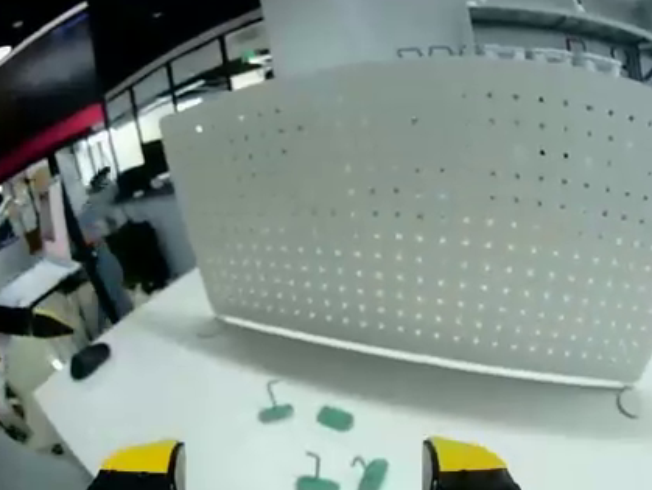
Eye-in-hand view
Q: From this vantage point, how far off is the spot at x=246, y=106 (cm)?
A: 37.4
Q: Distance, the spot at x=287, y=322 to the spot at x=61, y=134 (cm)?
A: 67.9
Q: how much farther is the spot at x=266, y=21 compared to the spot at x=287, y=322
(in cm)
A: 201.3
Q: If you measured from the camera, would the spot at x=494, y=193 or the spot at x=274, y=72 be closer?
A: spot at x=494, y=193
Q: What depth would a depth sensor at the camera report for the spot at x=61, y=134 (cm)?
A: 55.5
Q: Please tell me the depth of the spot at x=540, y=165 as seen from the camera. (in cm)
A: 26.6
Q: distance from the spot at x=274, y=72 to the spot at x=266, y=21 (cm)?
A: 54.6
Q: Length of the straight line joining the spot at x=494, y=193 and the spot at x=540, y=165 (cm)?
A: 5.9
